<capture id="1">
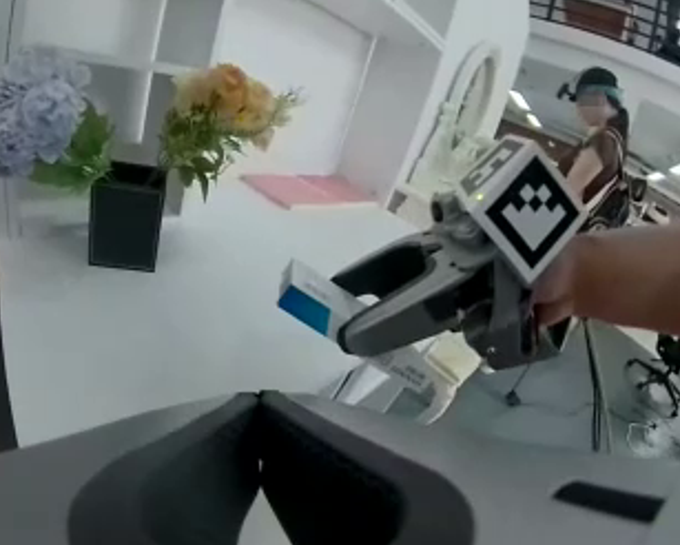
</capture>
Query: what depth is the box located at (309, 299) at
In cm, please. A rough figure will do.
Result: Around 24 cm.
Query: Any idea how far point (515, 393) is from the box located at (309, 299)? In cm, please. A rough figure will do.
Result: Around 215 cm.
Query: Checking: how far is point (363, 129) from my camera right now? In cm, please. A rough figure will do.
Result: Around 106 cm.
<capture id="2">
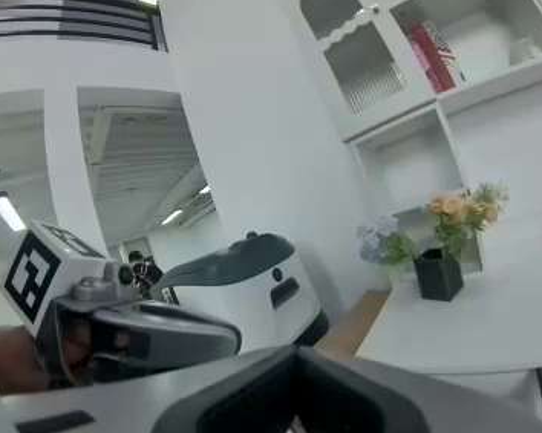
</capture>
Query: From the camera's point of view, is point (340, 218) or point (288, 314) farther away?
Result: Point (340, 218).
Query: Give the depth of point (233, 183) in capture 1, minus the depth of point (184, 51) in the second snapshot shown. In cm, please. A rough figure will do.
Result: -83 cm.
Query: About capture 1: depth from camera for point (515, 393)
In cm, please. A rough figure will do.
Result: Around 195 cm.
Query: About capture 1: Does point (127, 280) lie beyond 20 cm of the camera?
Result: Yes.
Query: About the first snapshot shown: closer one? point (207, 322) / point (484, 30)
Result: Point (207, 322).
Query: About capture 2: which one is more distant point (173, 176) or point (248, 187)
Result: Point (173, 176).
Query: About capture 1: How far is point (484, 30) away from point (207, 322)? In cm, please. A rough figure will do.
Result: Around 202 cm.
